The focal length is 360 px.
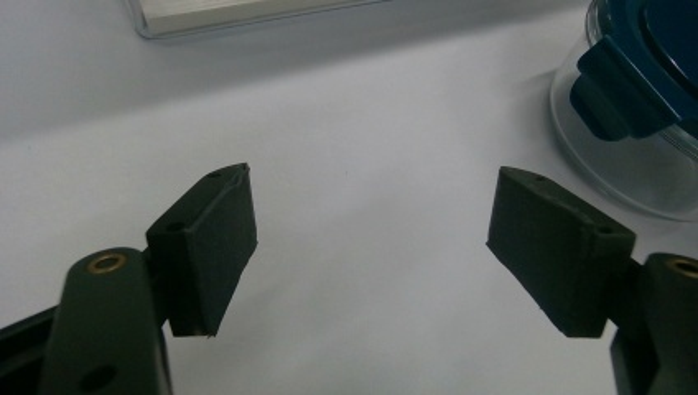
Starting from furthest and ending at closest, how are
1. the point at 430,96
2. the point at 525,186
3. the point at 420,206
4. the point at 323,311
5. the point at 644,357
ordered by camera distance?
the point at 430,96 → the point at 420,206 → the point at 323,311 → the point at 525,186 → the point at 644,357

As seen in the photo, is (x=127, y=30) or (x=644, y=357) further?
(x=127, y=30)

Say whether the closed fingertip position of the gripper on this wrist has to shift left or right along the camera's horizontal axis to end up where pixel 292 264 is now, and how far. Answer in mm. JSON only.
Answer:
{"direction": "left", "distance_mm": 34}

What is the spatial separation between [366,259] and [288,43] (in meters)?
0.14

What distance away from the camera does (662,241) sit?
0.675 ft

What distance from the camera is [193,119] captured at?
0.17m

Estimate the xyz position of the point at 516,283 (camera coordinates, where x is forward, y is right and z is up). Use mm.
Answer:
(170, 80, -41)

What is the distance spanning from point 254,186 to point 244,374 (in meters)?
0.08

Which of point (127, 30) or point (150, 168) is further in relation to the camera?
point (127, 30)

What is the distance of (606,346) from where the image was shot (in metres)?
0.16

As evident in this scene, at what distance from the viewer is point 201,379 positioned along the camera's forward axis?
0.408 feet

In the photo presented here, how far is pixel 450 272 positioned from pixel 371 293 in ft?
0.13

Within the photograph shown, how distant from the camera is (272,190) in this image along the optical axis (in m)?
0.17

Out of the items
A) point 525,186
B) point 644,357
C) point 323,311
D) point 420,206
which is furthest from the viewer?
point 420,206

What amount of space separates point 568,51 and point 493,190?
0.528 feet

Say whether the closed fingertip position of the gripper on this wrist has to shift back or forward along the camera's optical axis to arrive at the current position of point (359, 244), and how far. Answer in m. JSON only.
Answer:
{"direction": "forward", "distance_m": 0.051}

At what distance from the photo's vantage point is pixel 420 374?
14.1cm

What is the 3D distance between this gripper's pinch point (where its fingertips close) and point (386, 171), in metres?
0.08

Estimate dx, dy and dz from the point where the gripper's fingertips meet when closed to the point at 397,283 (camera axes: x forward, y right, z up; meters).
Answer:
(0.046, 0.011, -0.036)

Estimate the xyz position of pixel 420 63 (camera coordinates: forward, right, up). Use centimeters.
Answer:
(23.2, 4.6, 8.8)

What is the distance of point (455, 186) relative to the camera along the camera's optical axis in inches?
7.48

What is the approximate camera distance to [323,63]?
0.698 feet

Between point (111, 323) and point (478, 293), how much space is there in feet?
0.48

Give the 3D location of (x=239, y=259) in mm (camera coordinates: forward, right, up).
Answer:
(95, -29, -16)

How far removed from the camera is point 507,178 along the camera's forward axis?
0.329 feet

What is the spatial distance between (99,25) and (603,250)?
9.58 inches

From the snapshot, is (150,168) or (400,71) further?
(400,71)
